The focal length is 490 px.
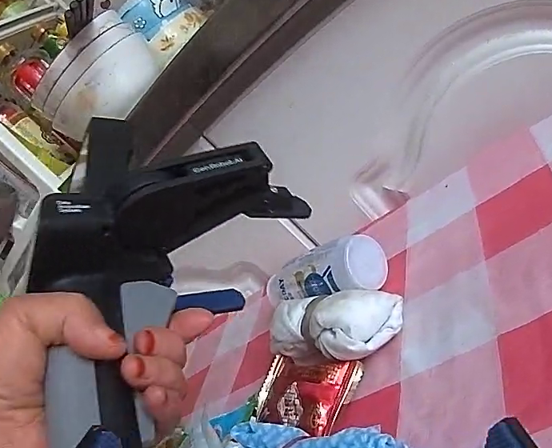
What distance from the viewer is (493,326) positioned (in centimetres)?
20.9

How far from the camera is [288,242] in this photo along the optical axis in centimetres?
45.5

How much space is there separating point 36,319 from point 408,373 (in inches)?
7.05

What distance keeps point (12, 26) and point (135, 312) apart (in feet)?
2.235

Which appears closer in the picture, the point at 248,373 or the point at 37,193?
the point at 248,373

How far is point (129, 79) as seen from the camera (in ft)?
1.457

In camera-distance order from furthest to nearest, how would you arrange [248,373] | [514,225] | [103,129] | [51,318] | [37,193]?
[37,193], [248,373], [103,129], [514,225], [51,318]

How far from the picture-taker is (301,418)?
0.251 m

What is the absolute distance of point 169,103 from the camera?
0.376 m

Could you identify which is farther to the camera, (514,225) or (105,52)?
(105,52)

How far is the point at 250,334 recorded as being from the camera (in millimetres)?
425

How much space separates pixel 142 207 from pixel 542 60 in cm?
28.7

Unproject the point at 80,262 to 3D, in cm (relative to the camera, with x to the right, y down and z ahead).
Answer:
(-9.2, 1.6, 21.8)

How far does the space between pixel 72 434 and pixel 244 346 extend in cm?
26.0

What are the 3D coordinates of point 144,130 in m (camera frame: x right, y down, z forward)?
(-0.110, -0.080, 0.396)

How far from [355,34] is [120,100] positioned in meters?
0.232

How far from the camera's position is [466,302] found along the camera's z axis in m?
0.237

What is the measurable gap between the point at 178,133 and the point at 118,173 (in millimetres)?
164

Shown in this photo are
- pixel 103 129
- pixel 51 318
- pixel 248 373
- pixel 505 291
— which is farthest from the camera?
pixel 248 373

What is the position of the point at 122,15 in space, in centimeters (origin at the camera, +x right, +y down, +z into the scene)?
(-18.6, -25.7, 53.7)

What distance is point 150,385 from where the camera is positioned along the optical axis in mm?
194

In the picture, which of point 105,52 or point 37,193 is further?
point 37,193

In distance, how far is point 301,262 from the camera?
333 millimetres
